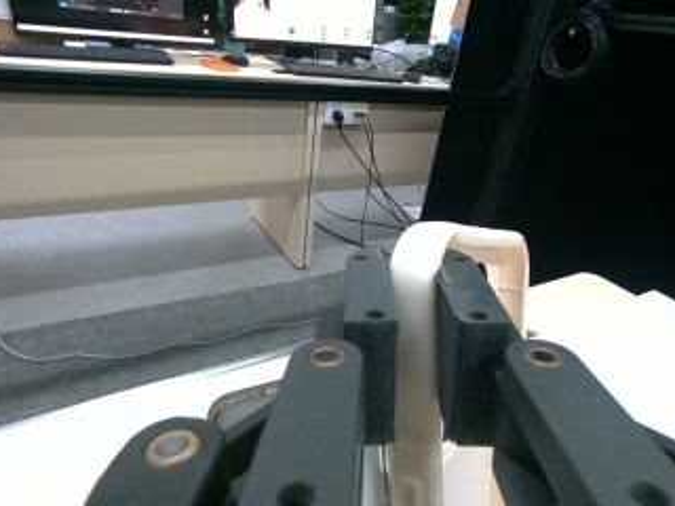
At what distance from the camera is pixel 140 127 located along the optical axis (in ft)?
4.585

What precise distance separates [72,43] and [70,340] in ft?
3.205

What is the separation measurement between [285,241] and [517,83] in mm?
1065

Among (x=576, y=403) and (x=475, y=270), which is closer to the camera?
(x=576, y=403)

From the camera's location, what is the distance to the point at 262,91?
107.8 cm

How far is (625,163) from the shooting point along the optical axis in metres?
1.143

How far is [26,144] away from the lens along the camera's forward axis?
1317 millimetres

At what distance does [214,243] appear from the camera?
203.1 cm

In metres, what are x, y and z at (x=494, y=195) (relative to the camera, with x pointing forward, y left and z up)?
(1.441, -0.507, 0.187)

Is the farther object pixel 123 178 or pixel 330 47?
pixel 330 47

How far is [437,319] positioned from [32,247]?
218.6cm

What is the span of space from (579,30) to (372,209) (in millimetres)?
1167

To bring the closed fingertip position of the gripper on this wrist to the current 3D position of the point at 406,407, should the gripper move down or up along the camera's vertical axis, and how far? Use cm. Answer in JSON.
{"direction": "down", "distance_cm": 2.5}

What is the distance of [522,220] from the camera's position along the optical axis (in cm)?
144.8

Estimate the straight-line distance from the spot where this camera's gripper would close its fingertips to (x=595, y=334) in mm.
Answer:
487

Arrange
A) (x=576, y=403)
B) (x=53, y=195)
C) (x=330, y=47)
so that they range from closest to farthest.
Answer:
(x=576, y=403)
(x=53, y=195)
(x=330, y=47)

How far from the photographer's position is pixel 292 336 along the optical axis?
153.5 centimetres

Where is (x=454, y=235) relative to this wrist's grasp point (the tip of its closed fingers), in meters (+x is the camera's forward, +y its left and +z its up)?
(0.004, -0.013, 0.012)

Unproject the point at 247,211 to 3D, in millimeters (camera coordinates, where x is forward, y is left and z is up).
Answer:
(2331, 444, 206)

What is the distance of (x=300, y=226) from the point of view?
179.6 cm

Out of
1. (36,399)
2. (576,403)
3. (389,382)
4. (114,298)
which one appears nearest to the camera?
(576,403)

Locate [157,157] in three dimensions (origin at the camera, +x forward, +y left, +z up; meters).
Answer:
(1.459, 0.556, 0.298)

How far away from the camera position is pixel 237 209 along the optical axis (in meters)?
2.356

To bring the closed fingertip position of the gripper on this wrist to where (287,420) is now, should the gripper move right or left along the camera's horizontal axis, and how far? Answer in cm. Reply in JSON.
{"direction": "left", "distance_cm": 2.4}

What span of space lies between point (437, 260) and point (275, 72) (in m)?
1.536

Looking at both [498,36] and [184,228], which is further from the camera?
[184,228]

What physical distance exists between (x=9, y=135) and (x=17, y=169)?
0.098 m
